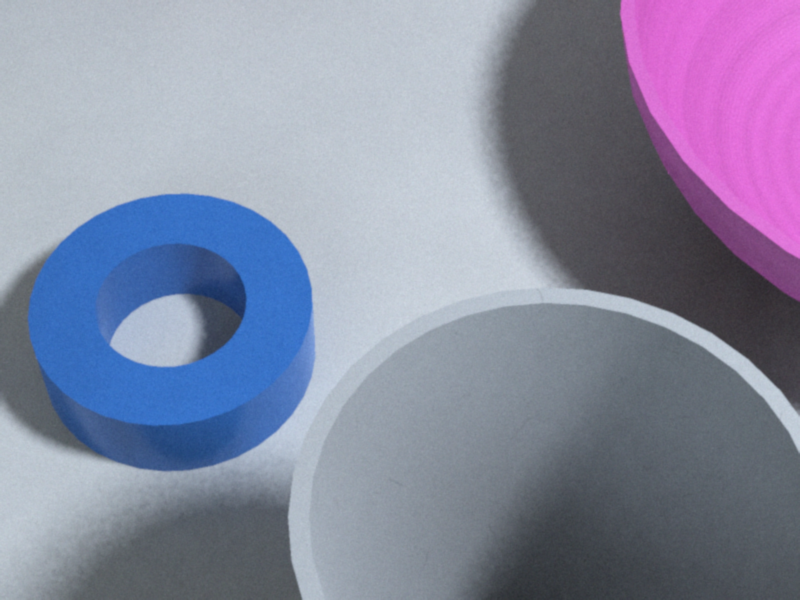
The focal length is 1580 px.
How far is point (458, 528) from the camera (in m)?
0.290
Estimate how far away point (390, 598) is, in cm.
28.6
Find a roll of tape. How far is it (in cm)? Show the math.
Position in the image: (147, 269)
Edge pixels: (42, 375), (311, 288)
Span in the image = sqrt((311 - 42)^2 + (375 - 288)^2) = 283 px
Physical span ≈ 5.9 cm
Depth = focal length * physical span / span in the image = 1580 * 5.9 / 283 = 32.9 cm
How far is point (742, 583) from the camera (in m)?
0.257
